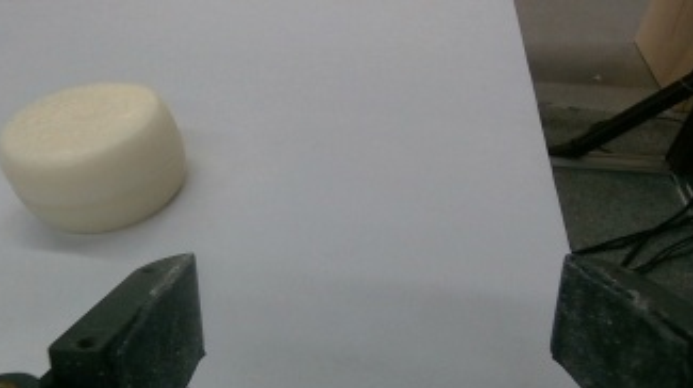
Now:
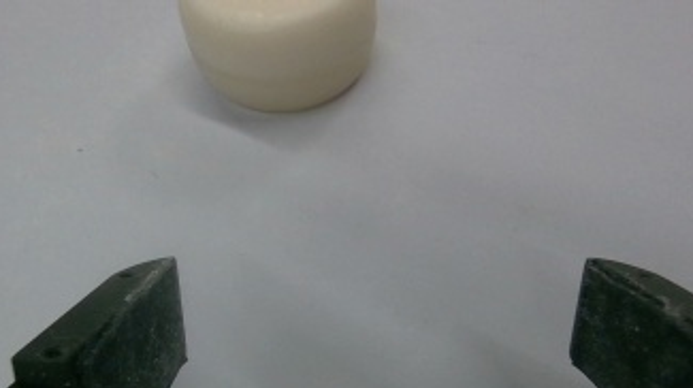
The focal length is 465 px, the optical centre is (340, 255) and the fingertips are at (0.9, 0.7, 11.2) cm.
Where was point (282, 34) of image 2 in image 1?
[94, 162]
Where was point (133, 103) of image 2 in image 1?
out of view
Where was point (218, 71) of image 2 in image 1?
[45, 206]
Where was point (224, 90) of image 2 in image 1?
[57, 223]
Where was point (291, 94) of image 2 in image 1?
[117, 211]
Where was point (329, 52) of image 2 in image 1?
[142, 169]
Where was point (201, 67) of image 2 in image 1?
[31, 209]
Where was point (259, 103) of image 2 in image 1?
[91, 226]
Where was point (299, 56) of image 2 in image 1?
[115, 177]
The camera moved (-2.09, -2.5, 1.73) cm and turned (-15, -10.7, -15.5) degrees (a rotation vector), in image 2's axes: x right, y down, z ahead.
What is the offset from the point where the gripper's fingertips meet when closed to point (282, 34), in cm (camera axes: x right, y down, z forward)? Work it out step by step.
In image 1: (94, 162)
Lens distortion: small
Corrected for the turn = (94, 162) rotated by (15, 10.7, 15.5) degrees = (226, -17)
Shift in x = 226 - 282 = -56 px
Pixels from centre = 226 - 340 = -114 px
Depth = (focal length × move right - pixels from centre × move ahead) / shift = (465 × (-2.09) - (-114) × 1.73) / (-56) = (-971.85 - (-197.22)) / (-56) = -774.63 / (-56) = 13.8 cm
Right of the camera = (x - centre x) × depth / focal length = (282 - 340) × 13.8 / 465 = -1.7 cm
Down from the camera = (y - centre y) × depth / focal length = (34 - 255) × 13.8 / 465 = -6.6 cm
Offset = (right, down, depth) - fingertips = (-1.7, -6.6, 13.8) - (0.9, 0.7, 11.2) = (-2.6, -7.3, 2.6) cm
Would closing now pinch that exact spot? no
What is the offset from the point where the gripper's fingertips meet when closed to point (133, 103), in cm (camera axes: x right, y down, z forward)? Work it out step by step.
In image 1: out of view, so can't triangulate
Depth ≈ 17.1 cm
Right of the camera = (x - centre x) × depth / focal length = (133 - 340) × 17.1 / 465 = -7.6 cm
Down from the camera = (y - centre y) × depth / focal length = (103 - 255) × 17.1 / 465 = -5.6 cm
Offset = (right, down, depth) - fingertips = (-7.6, -5.6, 17.1) - (0.9, 0.7, 11.2) = (-8.5, -6.3, 5.9) cm
Would closing now pinch that exact spot? no
